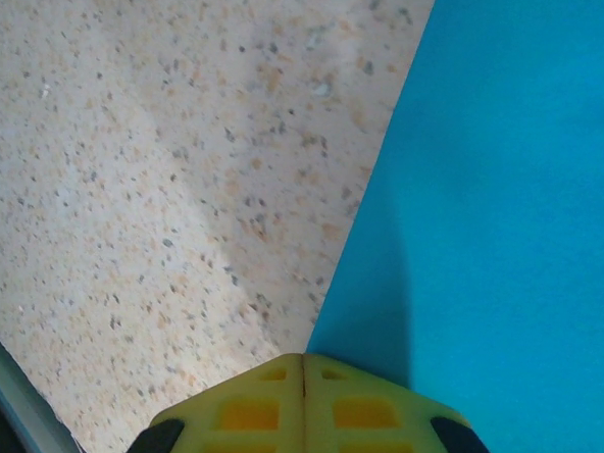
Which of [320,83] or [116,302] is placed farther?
[116,302]

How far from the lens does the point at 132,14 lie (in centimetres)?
12.3

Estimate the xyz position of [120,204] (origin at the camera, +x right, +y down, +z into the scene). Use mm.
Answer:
(-62, -7, 135)

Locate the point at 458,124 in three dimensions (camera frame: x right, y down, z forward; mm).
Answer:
(27, -17, 68)

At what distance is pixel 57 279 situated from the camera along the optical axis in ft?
0.554

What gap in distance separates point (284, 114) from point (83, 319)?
0.407 feet

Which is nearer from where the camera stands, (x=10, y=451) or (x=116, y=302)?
(x=116, y=302)

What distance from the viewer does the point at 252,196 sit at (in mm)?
100

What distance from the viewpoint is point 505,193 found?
6.5 cm

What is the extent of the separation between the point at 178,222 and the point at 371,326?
0.066 meters

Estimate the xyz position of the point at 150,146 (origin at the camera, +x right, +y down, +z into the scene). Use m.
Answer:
(-0.047, -0.025, 0.123)

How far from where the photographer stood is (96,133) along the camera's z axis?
14.0cm

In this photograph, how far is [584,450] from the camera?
6.1 centimetres

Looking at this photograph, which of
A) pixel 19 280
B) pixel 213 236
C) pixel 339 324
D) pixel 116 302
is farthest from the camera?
pixel 19 280

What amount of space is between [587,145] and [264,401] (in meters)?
0.066

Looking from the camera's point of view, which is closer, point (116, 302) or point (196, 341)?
point (196, 341)

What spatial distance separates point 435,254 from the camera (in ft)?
0.237

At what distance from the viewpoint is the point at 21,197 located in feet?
0.601

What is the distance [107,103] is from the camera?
0.135m

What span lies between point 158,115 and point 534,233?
0.339ft

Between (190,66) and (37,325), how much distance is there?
0.151 metres

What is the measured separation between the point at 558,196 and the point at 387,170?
2.8 centimetres

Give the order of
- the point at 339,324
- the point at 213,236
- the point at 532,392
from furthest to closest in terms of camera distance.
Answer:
1. the point at 213,236
2. the point at 339,324
3. the point at 532,392
